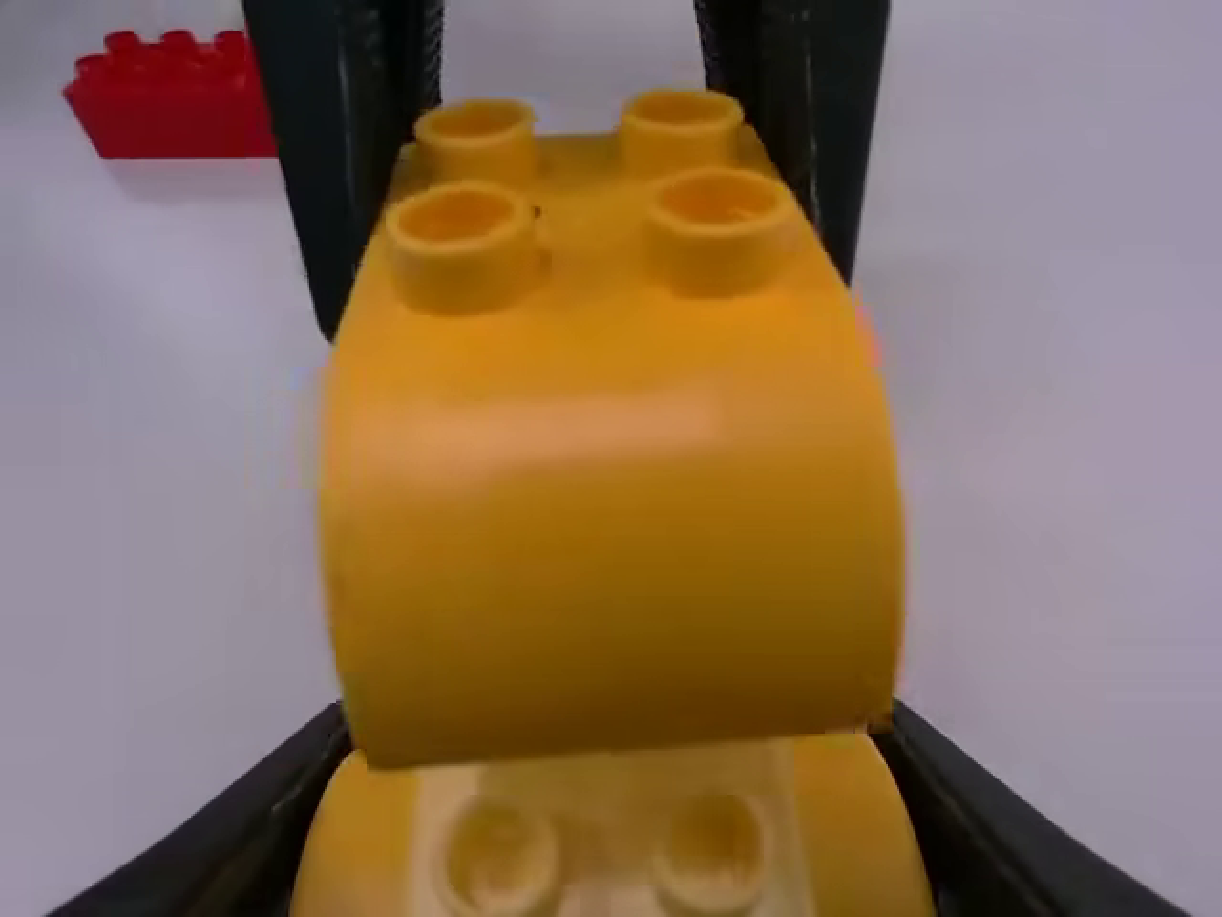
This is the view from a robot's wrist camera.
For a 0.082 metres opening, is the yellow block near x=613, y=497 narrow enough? yes
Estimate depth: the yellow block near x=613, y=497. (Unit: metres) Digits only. 0.04
